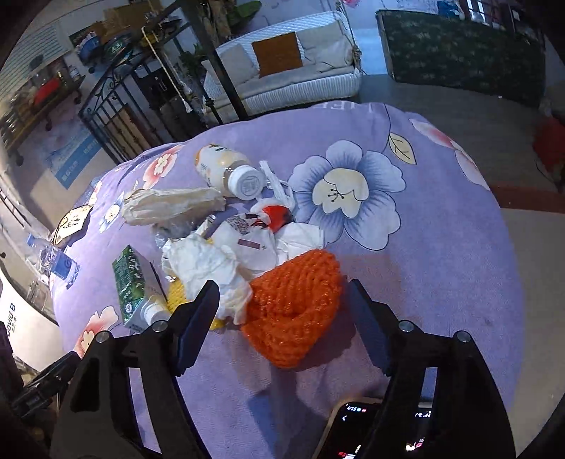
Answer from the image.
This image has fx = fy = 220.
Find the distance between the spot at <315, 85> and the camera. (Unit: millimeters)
~1003 millimeters

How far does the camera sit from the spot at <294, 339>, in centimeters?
~11.3 centimeters

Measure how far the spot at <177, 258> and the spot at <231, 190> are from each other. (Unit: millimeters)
~101 millimeters

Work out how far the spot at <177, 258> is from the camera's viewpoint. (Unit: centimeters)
~17.1 centimeters

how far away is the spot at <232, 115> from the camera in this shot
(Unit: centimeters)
~125.4 centimeters

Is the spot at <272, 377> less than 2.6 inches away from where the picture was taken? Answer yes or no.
No

